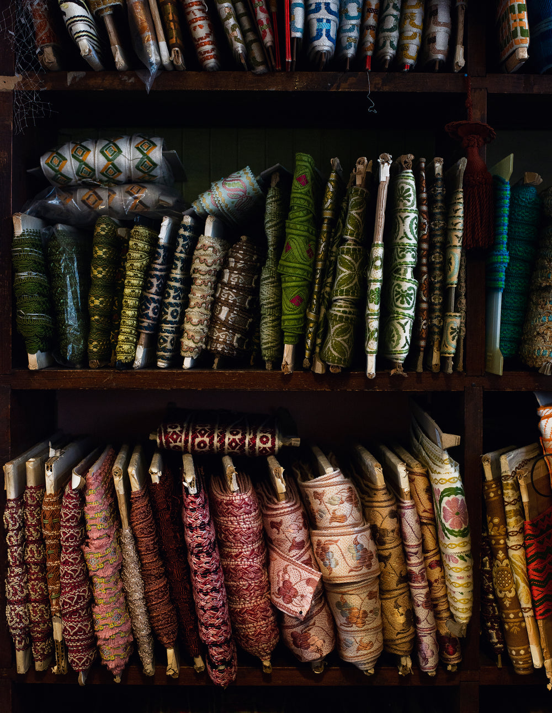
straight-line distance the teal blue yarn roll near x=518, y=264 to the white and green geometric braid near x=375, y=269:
10 in.
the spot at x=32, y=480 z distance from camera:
35 in.
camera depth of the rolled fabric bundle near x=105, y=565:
34 in.
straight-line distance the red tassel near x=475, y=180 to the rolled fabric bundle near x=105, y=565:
32 in.
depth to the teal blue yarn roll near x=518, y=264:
35 in.
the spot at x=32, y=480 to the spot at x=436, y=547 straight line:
26 in.
